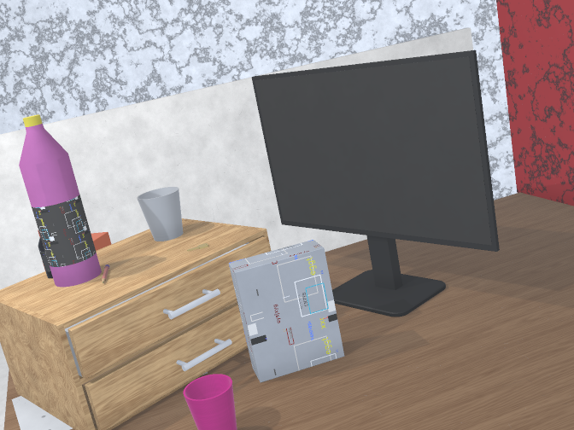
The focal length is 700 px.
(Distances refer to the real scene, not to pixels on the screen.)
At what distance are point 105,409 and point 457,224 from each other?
0.699m

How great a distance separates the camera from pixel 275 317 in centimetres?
120.7

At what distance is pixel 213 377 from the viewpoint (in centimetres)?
108.7

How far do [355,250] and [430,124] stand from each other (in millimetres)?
593

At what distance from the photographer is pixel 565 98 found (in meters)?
1.717

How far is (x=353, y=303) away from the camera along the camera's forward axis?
145.3 cm

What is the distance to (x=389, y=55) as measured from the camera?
196.3cm

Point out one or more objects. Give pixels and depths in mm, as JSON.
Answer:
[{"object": "bottle", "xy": [57, 206], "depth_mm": 1232}, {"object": "box", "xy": [287, 310], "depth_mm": 1210}, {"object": "cup", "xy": [162, 212], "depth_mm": 1414}, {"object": "monitor", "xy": [383, 164], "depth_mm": 1372}]

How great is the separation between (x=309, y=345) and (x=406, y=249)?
22.43 inches

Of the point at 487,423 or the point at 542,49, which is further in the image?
the point at 542,49

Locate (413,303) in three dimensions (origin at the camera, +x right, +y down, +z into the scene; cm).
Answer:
(25.3, 17.6, 139.7)

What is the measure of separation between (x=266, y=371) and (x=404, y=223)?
40.3cm

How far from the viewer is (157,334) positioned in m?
1.207

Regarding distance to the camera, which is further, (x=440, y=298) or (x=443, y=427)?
(x=440, y=298)

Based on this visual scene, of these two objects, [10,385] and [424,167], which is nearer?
[424,167]

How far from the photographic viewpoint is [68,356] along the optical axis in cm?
110.6

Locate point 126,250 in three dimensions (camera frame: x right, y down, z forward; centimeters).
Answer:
(-32.9, 7.3, 142.7)

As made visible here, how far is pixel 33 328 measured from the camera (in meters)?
1.173
